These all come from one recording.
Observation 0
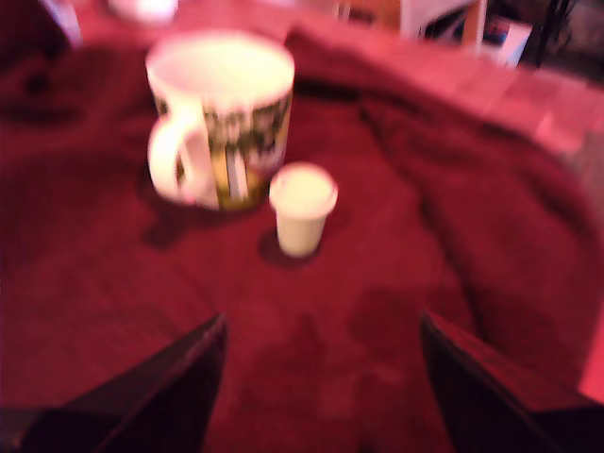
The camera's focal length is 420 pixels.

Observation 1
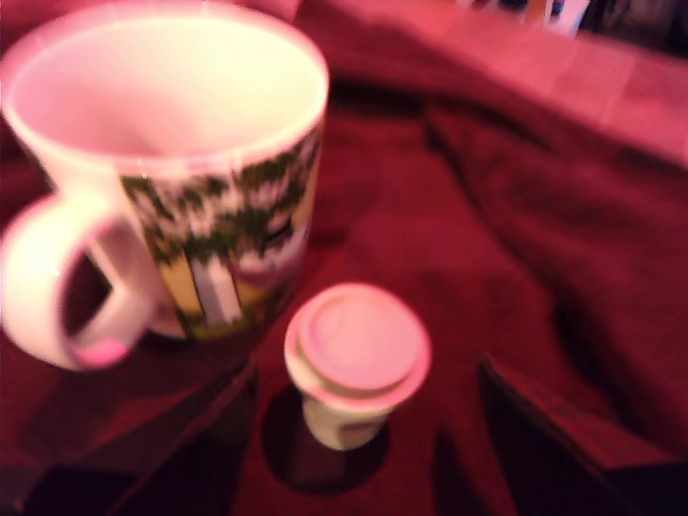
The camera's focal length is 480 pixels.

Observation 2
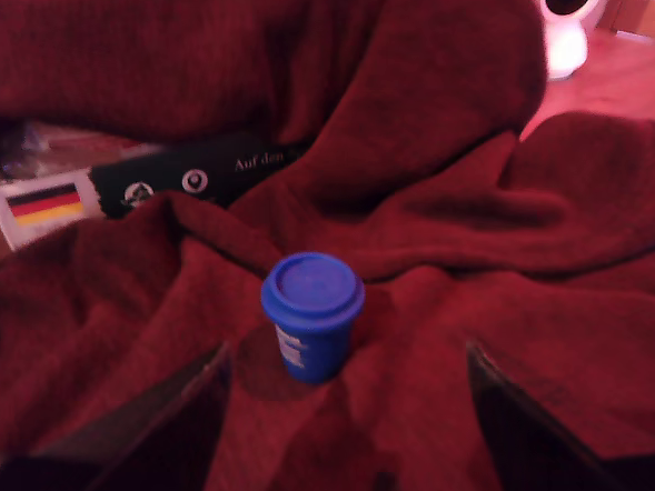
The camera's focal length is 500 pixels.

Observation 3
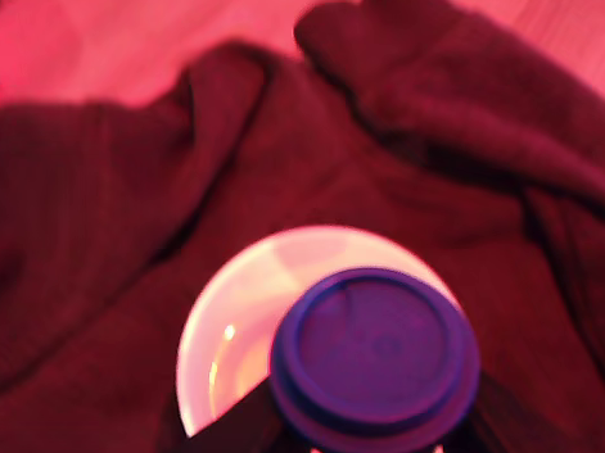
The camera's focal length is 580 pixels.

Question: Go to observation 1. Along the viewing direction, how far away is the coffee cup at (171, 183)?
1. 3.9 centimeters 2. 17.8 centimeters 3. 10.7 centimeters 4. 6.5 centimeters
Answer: 3.

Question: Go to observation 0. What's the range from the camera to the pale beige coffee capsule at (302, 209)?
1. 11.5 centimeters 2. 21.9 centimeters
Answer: 2.

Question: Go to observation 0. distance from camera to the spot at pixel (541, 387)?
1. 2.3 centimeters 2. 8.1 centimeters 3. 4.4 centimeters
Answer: 2.

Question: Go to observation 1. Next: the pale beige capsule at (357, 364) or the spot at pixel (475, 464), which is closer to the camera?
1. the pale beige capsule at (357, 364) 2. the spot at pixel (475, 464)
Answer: 1.

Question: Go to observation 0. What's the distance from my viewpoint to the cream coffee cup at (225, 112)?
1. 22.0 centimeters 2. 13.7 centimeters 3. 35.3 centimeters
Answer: 1.

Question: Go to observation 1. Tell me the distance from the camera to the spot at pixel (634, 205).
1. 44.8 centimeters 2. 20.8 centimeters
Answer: 2.

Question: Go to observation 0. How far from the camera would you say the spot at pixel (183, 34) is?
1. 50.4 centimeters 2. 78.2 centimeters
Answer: 1.

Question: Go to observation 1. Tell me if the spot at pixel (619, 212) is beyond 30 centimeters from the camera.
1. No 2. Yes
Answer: 1.

